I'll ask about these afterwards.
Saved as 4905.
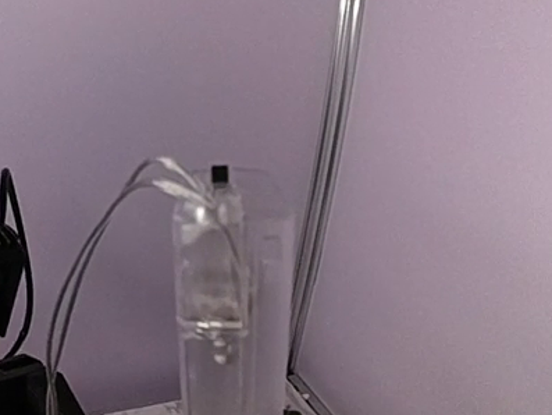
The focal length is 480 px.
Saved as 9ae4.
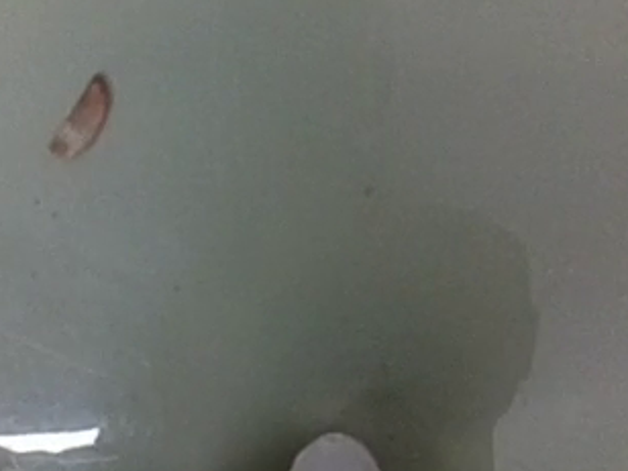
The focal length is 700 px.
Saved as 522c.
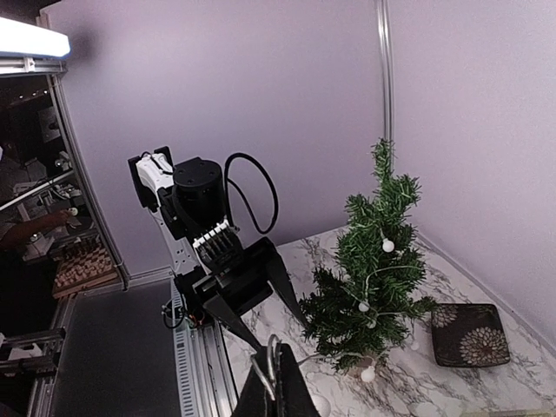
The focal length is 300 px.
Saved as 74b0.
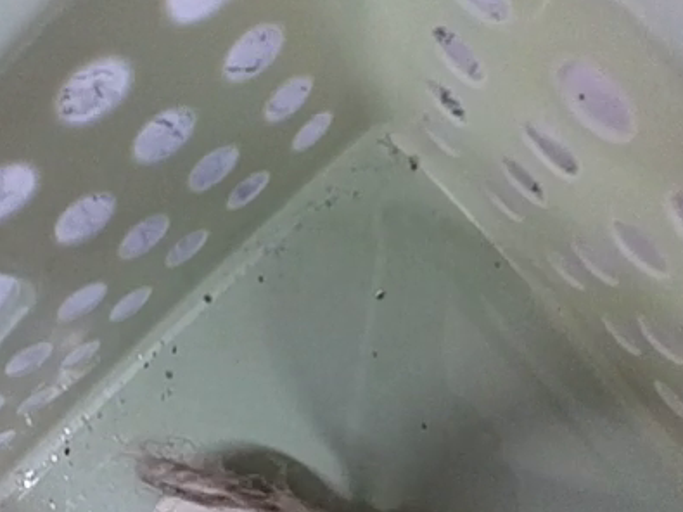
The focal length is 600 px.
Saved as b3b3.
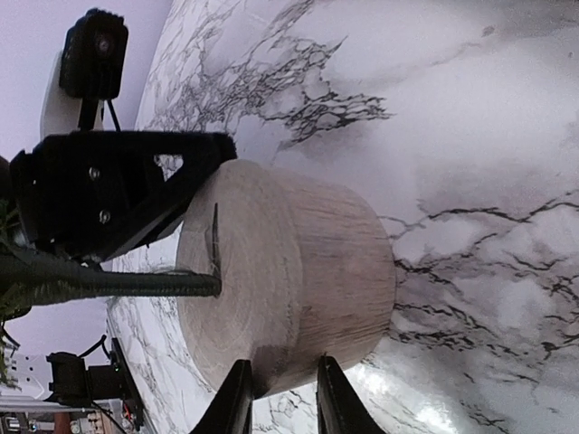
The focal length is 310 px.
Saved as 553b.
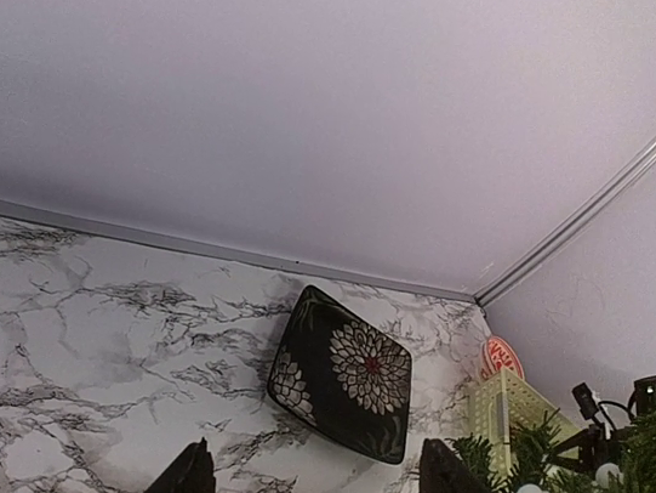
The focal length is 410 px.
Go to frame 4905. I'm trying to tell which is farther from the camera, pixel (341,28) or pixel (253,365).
pixel (341,28)
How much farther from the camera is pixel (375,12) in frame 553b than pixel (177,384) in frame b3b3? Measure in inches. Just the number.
3.6
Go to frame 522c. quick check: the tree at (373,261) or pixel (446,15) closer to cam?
tree at (373,261)
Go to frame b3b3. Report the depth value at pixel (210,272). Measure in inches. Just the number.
4.7
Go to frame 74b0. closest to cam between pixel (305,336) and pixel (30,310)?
pixel (30,310)
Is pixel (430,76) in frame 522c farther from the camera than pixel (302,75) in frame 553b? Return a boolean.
true
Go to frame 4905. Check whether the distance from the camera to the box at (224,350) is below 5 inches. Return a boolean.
true
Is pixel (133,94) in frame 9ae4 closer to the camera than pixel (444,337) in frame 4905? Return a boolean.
true
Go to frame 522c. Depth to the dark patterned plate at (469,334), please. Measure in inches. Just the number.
22.3
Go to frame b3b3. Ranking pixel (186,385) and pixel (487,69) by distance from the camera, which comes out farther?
pixel (186,385)
